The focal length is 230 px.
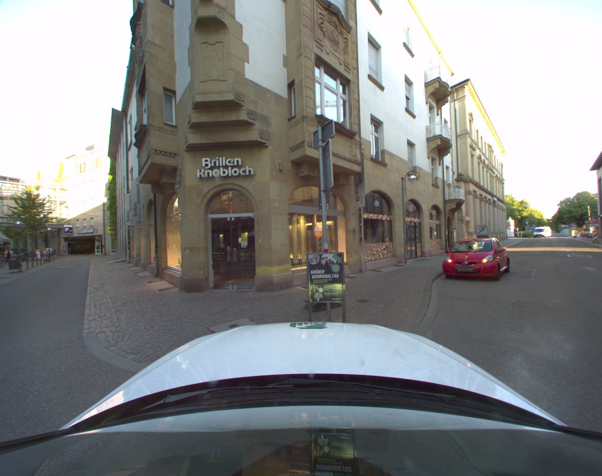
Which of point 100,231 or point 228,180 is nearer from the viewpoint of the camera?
point 228,180

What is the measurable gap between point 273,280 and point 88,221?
151 feet

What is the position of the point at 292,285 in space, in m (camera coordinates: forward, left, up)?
(7.02, 0.38, -1.50)

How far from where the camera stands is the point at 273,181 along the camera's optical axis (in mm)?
6749

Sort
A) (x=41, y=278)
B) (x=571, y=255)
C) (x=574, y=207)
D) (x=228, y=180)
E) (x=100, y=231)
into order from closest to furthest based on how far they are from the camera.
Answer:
(x=228, y=180) → (x=41, y=278) → (x=571, y=255) → (x=100, y=231) → (x=574, y=207)

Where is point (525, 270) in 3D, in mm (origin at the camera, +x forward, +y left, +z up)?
(9130, -8912, -1356)

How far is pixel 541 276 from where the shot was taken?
7.76 m

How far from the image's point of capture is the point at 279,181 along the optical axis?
689 centimetres

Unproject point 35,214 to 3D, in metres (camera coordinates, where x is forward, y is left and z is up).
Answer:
(28.61, 34.22, 2.78)

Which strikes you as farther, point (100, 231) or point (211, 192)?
point (100, 231)

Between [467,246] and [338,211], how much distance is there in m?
5.68

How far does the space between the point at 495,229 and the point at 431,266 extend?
35.6 metres

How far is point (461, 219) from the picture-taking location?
2362 centimetres

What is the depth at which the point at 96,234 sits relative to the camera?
3584 centimetres

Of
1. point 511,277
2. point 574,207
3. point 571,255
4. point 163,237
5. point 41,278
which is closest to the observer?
point 511,277

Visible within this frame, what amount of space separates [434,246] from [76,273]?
22847 mm

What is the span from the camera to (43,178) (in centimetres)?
4466

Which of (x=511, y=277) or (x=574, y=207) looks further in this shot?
(x=574, y=207)

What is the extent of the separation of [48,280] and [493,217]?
46.0m

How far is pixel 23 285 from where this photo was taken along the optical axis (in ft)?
31.7

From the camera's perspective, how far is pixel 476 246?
10.4 m

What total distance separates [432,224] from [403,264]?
28.4 feet

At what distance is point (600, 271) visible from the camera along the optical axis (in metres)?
8.50
